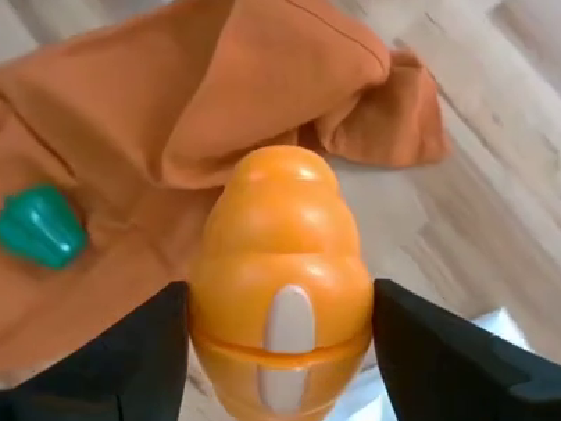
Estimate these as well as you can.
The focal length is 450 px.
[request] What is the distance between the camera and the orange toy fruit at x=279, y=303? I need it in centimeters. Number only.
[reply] 9.1
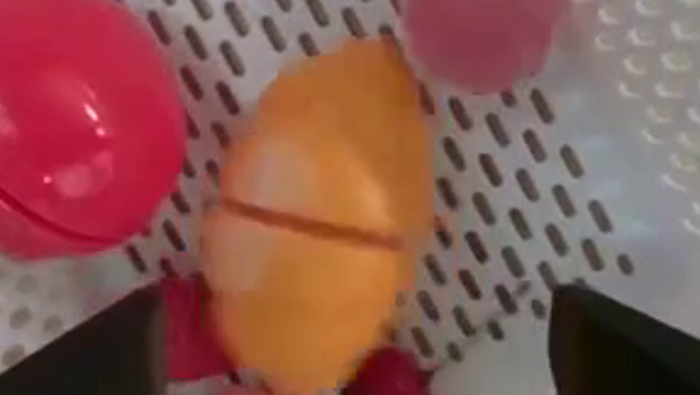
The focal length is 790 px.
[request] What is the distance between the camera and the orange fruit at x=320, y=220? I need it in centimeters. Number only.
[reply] 14.8
